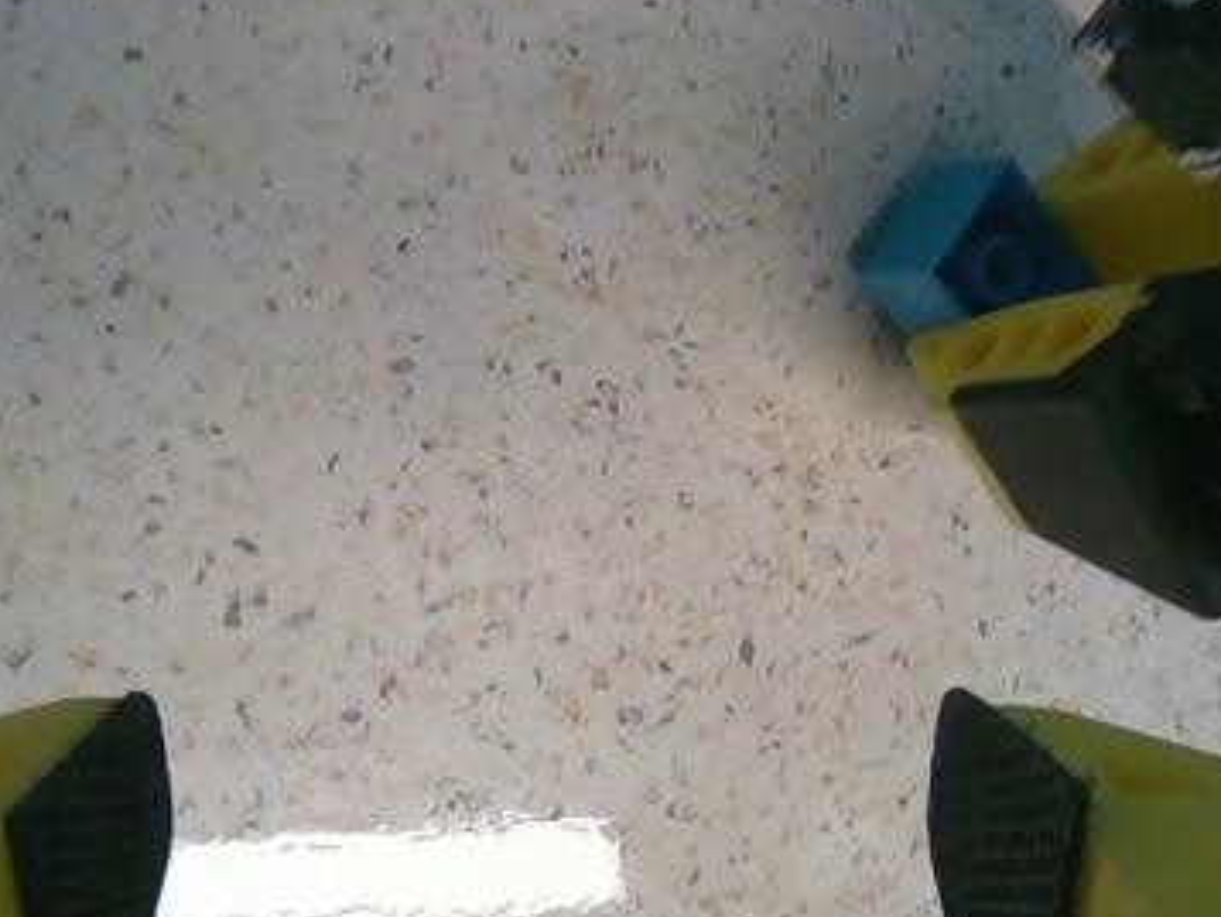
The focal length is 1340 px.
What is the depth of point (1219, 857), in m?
0.067
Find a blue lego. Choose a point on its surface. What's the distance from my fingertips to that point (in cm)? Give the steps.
Where the fingertips would meet: pixel (551, 771), depth ≈ 9.3 cm
Blue lego: pixel (962, 241), depth ≈ 24.9 cm
Forward = object depth - fingertip depth = 24.9 - 9.3 = 15.6 cm
Right of the fingertips ≈ 7.9 cm
Down from the fingertips ≈ -4.2 cm
Total distance = √(forward² + right² + down²) = √(15.6² + 7.9² + (-4.2)²) = 18.0 cm
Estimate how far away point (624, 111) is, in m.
0.243
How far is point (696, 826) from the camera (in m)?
0.246
